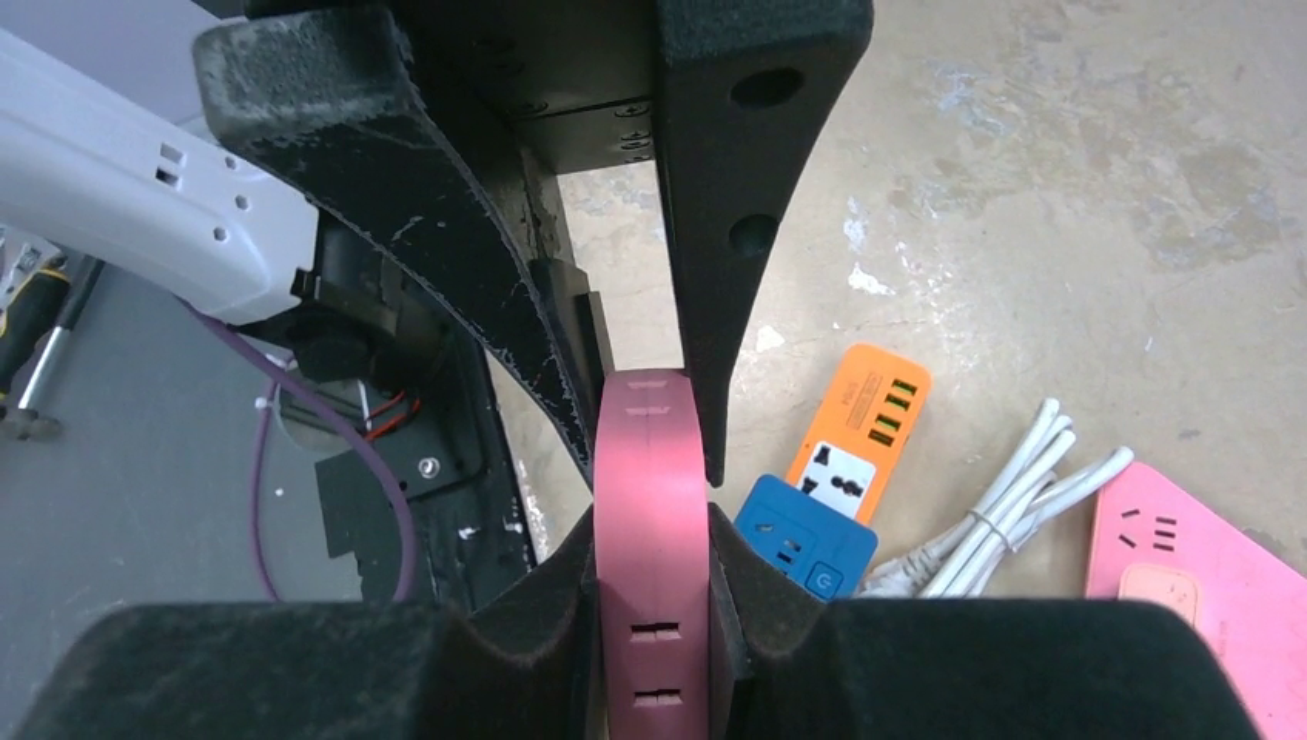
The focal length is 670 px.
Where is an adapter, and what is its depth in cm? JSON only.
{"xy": [800, 535], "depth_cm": 29.6}
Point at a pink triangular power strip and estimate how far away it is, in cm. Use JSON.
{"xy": [1159, 528], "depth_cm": 31.7}
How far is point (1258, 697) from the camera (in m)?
0.279
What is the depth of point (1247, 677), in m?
0.282
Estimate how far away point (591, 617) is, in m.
0.071
